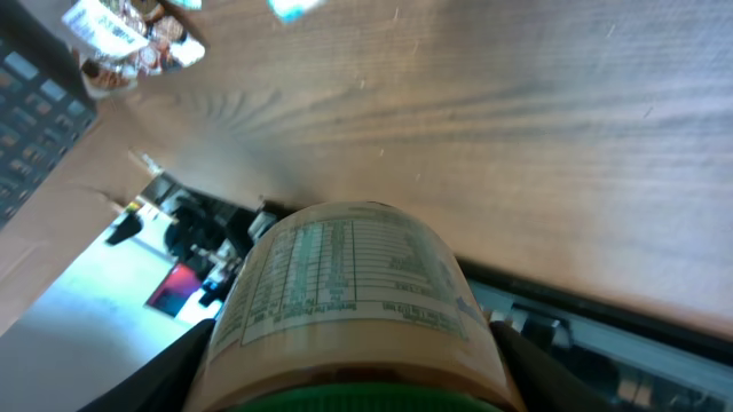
Can you see whether point (218,116) or point (641,287) is farther from the camera?
A) point (218,116)
B) point (641,287)
Answer: A
Point (486,60) is it farther from camera than point (139,124)?
A) No
B) Yes
Answer: A
please estimate depth for point (672,210)
A) 2.7 cm
B) 16.7 cm
C) 9.1 cm
D) 4.9 cm
Answer: B
Need depth of point (616,167) from the camera.
A) 16.5 cm
B) 33.5 cm
C) 23.5 cm
Answer: A
Point (672,210) is how far from point (641,287)?
A) 8.5 cm
B) 16.3 cm
C) 4.4 cm
Answer: A
How far does point (76,334) lie from the point of view of this shot?
A) 936.6 cm
B) 549.3 cm
C) 322.2 cm
D) 1597.0 cm
Answer: C
Say how far point (139,124) is from point (486,60).
A) 92.2 cm
B) 58.2 cm
C) 36.7 cm
Answer: B
